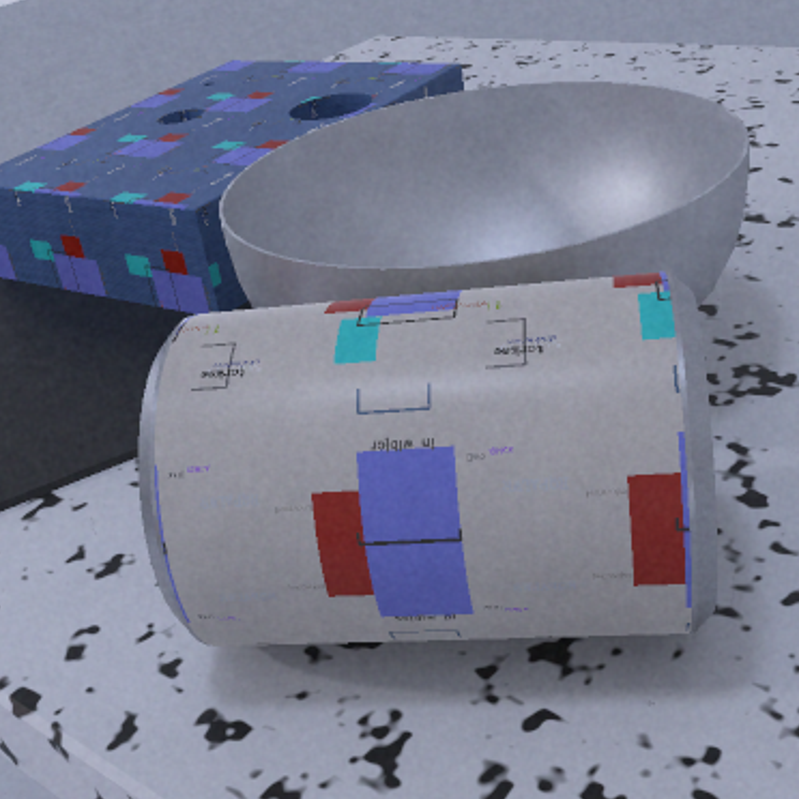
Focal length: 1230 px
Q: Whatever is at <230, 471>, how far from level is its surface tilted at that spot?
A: roughly 55°
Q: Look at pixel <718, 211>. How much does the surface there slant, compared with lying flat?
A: roughly 87°
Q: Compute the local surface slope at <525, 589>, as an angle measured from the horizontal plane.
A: roughly 80°
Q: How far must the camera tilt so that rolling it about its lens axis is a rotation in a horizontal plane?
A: roughly 61°
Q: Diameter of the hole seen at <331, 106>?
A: roughly 4 cm
